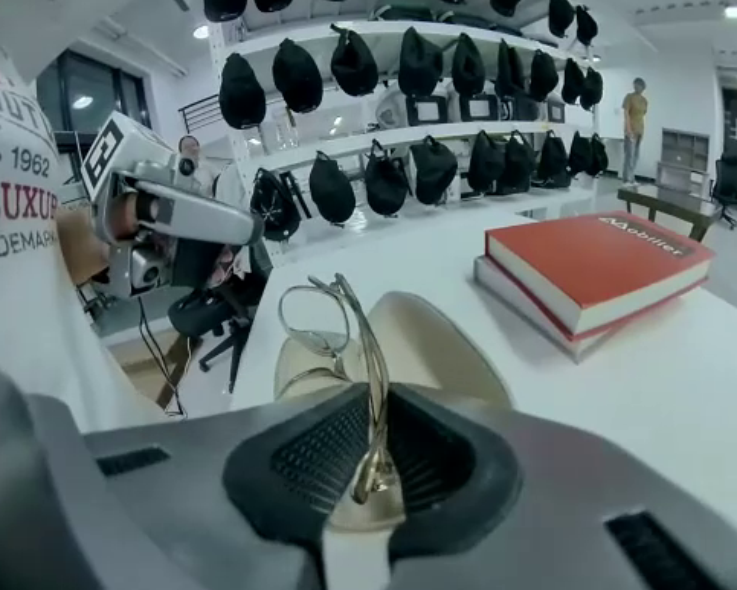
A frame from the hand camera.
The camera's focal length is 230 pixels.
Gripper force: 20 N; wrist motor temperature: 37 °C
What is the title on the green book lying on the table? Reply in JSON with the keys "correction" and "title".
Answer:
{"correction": "The book on top is red, not green.", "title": "Mobilier"}
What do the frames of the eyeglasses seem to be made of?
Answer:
The frames seem to be made of thin metal.
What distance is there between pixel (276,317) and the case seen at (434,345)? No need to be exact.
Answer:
My estimate is 0.24 m.
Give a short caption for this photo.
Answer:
Gripper holding eyeglasses over an open case
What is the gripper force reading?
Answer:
The gripper force reading is 20 N.
